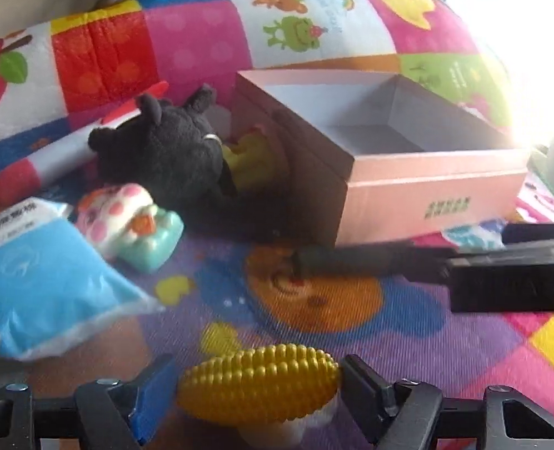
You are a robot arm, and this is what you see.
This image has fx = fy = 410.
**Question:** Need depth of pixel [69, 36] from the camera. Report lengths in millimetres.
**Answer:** 354 millimetres.

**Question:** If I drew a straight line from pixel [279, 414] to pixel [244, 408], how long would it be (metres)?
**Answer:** 0.011 metres.

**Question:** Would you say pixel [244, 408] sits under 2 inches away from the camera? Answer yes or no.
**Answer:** No.

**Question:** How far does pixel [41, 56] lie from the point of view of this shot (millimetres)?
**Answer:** 345 millimetres.

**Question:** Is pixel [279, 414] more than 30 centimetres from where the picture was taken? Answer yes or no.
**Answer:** No.

